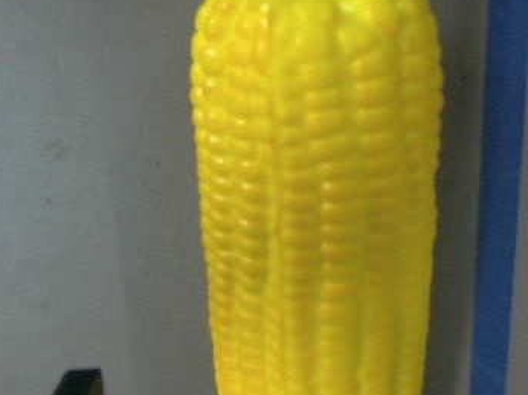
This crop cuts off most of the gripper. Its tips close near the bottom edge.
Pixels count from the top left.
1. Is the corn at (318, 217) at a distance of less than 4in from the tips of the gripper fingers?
yep
